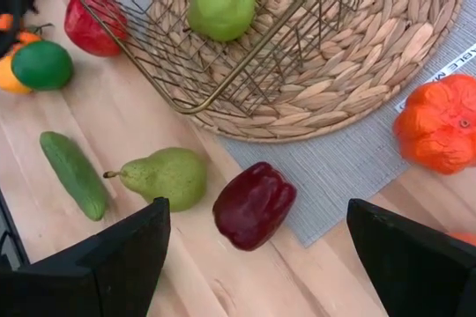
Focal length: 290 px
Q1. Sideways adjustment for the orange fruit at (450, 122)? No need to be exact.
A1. 15 centimeters to the right

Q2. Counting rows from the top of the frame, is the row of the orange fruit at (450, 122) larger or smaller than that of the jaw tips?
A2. smaller

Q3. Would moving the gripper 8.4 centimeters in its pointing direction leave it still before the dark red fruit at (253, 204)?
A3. yes

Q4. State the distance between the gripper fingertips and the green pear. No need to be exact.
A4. 20 centimeters

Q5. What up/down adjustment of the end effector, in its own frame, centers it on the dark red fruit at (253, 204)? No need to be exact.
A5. 7 centimeters down

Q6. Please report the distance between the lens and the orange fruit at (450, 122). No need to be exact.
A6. 22 centimeters

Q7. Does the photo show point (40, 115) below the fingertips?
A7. no

